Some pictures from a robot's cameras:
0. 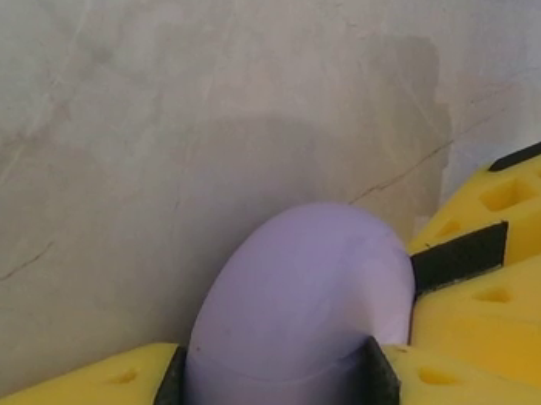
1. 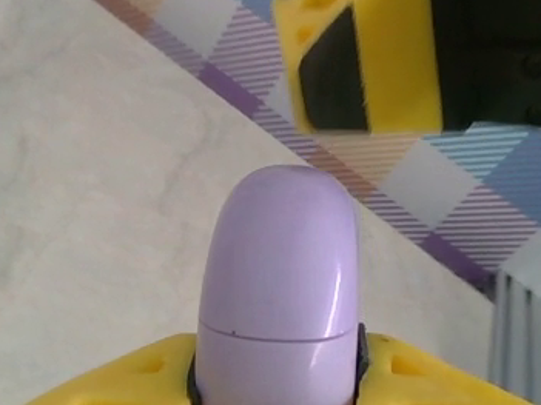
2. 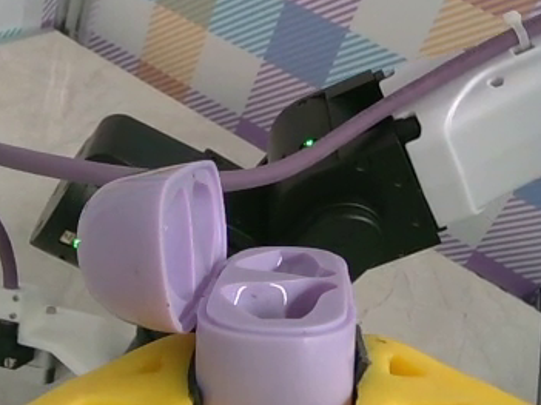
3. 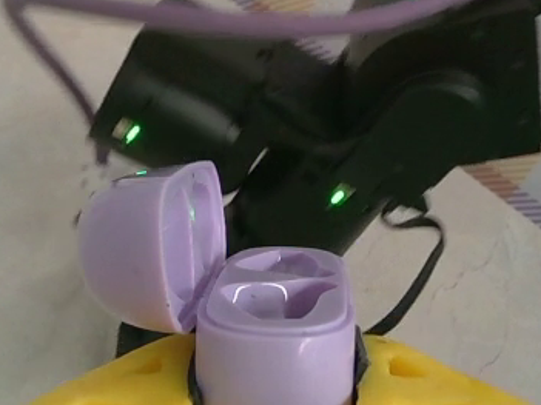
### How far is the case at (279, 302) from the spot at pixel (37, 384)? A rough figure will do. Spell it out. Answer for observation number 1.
thirty-four centimetres

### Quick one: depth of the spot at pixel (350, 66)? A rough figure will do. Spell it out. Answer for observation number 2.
seventy-four centimetres

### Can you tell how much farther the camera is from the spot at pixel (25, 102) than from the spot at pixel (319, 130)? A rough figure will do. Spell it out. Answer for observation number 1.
forty centimetres

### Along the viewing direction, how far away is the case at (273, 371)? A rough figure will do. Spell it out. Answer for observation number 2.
seven centimetres

